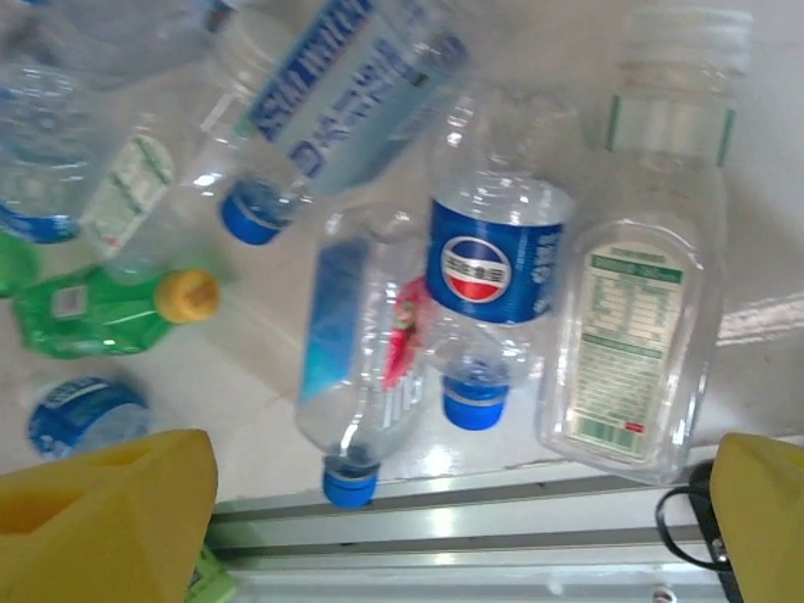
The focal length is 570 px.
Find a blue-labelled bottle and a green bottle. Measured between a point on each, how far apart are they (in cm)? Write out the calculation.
Blue-labelled bottle: at (506, 154), depth: about 19.6 cm
Green bottle: at (23, 264), depth: about 43.0 cm
Gap in the image plane: about 35.3 cm
Depth gap = 43.0 - 19.6 = 23.4 cm
Distance = sqrt(gap in the image plane^2 + depth gap^2) = sqrt(35.3^2 + 23.4^2) = 42.4 cm
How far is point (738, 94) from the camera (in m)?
0.208
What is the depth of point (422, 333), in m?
0.239
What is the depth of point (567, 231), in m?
0.200
